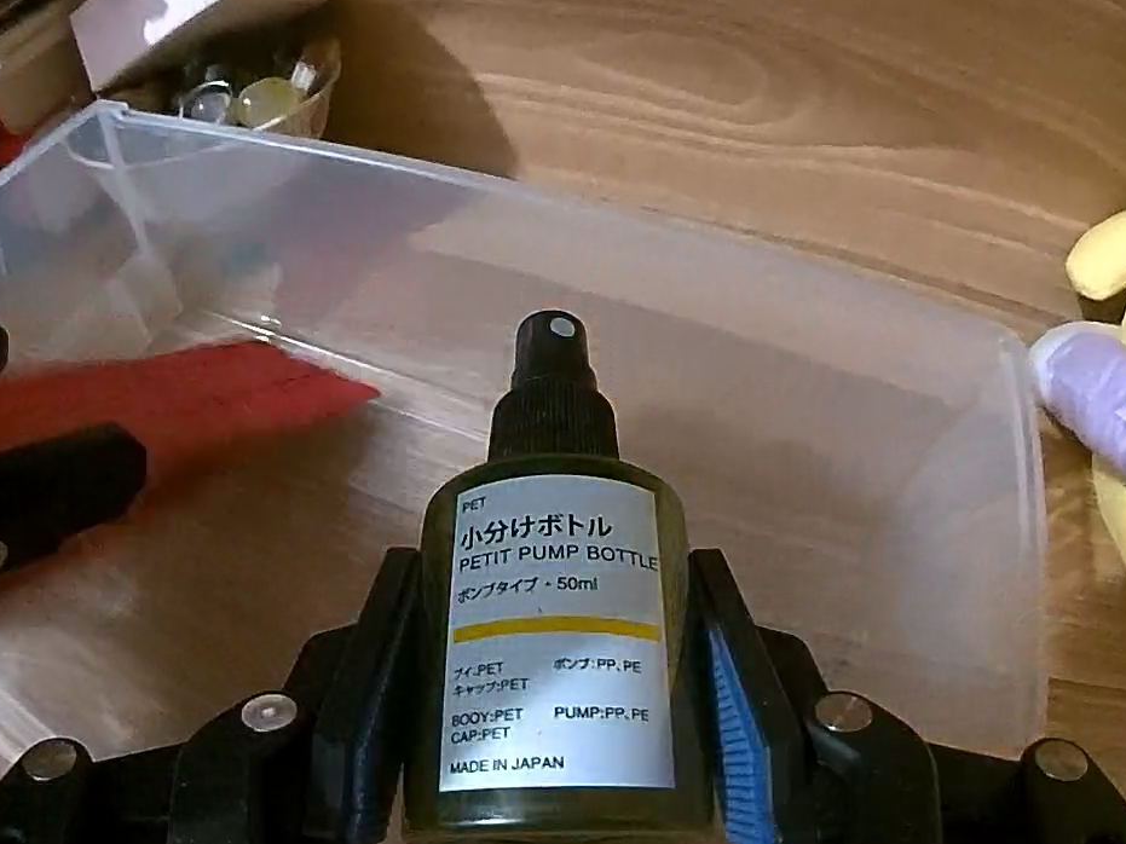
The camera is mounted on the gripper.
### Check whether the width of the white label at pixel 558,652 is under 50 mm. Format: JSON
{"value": true}

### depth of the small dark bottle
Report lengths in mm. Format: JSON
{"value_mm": 77}

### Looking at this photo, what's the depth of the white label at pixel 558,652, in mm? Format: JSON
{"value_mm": 84}

